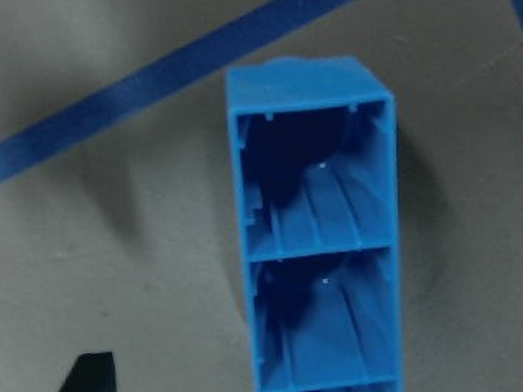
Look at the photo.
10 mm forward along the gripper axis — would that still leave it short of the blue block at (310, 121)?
yep

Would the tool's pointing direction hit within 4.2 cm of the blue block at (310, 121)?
nope

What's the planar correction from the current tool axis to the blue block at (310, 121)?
left 4 mm, then up 53 mm

